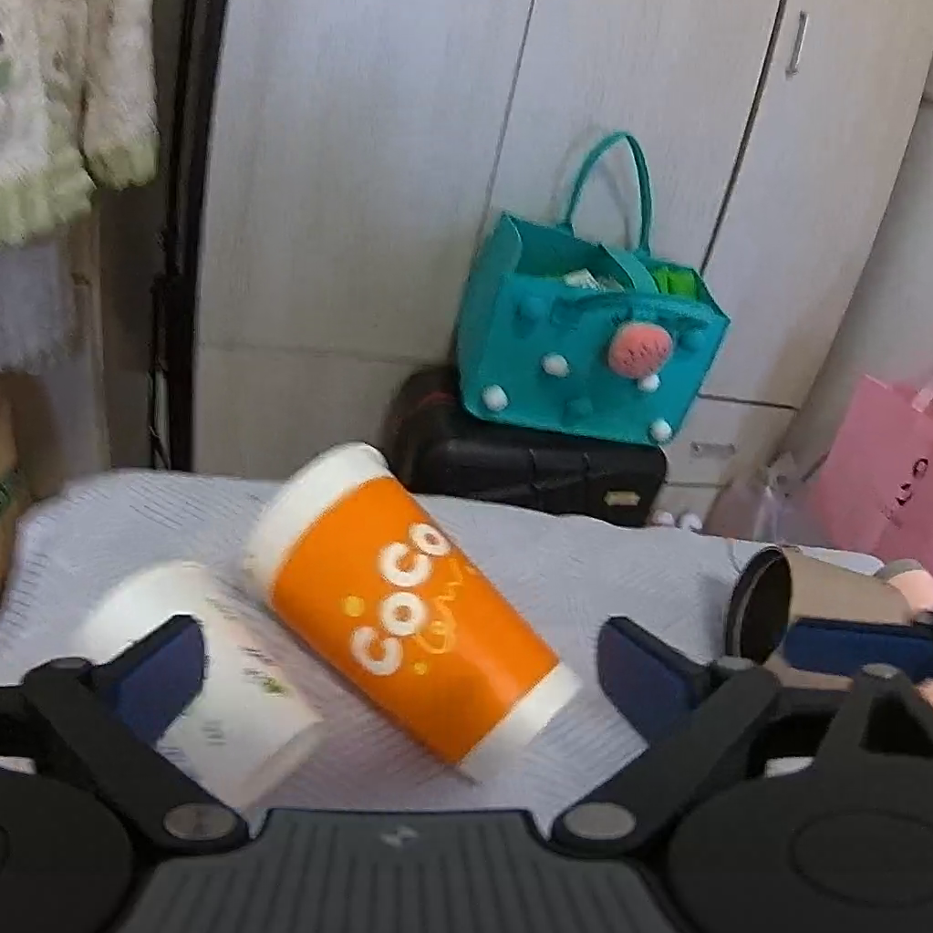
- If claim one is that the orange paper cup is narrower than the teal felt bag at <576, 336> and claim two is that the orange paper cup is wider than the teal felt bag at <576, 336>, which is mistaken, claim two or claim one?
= claim two
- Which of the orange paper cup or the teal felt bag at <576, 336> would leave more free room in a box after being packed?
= the orange paper cup
